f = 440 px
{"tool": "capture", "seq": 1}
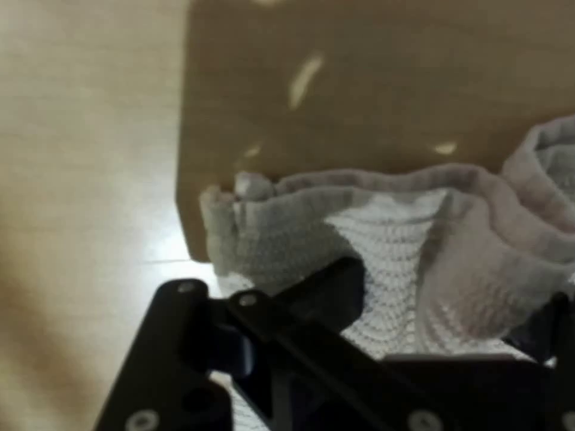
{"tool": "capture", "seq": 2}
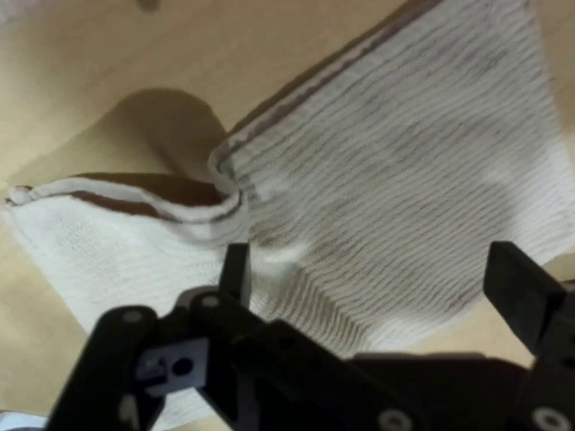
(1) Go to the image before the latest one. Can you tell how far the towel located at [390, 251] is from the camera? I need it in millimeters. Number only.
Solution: 141
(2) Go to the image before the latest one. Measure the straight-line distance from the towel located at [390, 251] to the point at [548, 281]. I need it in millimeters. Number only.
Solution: 46
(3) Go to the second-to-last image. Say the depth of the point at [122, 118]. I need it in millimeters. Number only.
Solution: 124
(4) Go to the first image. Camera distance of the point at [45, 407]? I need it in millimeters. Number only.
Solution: 192
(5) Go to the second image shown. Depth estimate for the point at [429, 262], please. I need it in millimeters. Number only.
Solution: 311
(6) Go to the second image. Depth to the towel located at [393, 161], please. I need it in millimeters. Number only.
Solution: 271
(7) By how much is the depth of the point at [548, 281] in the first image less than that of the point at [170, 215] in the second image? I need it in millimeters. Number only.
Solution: 128
